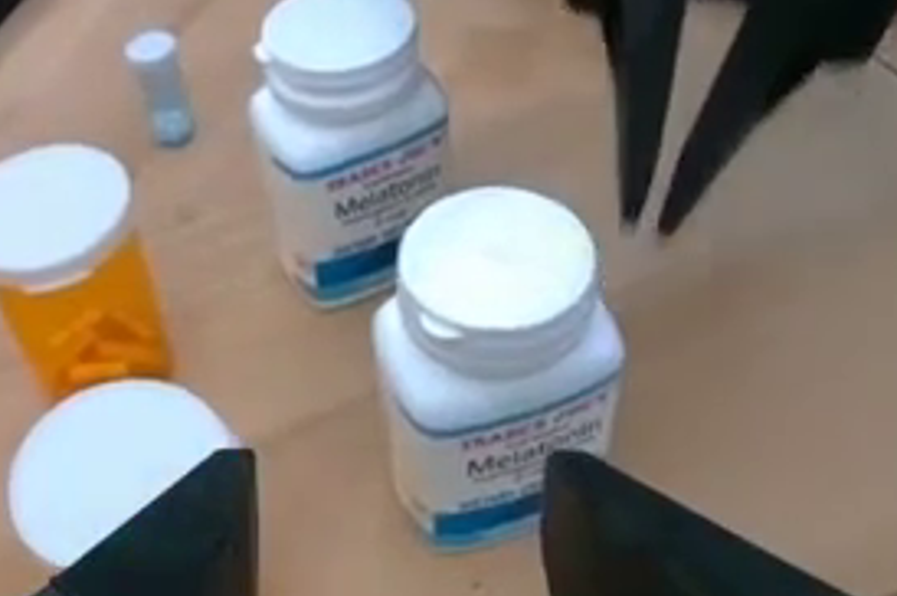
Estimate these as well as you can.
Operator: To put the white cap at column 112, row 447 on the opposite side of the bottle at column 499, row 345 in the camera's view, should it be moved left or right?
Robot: Right.
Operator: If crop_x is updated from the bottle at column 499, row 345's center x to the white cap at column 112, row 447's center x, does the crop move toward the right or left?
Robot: Left.
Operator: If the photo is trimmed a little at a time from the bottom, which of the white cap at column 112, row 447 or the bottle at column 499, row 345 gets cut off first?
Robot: The white cap.
